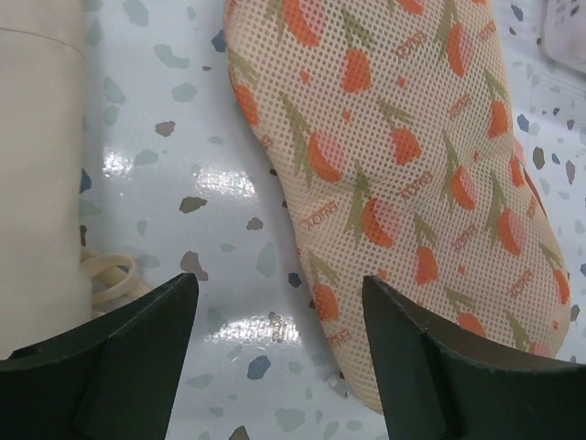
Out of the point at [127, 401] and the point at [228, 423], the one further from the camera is the point at [228, 423].
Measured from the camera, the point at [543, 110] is 300 mm away.
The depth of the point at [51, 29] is 152 mm.
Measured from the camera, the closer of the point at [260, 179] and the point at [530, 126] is the point at [260, 179].
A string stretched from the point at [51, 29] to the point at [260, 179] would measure 119 mm.
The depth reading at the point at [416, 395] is 84 mm.
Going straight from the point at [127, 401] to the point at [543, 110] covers 357 mm.
